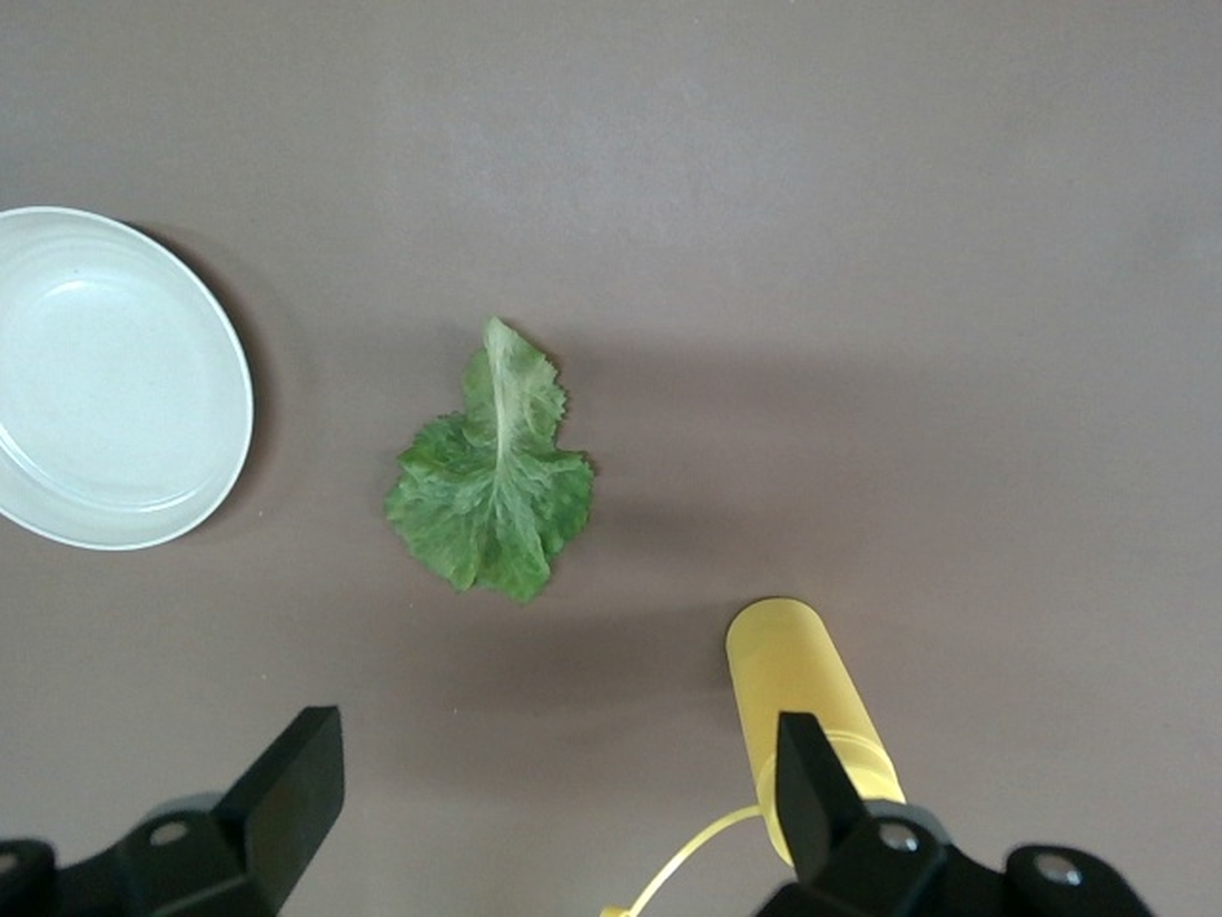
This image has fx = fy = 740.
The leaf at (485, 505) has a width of 11 centimetres.
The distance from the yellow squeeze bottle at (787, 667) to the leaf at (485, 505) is 20 centimetres.
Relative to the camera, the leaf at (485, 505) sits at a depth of 44 centimetres.
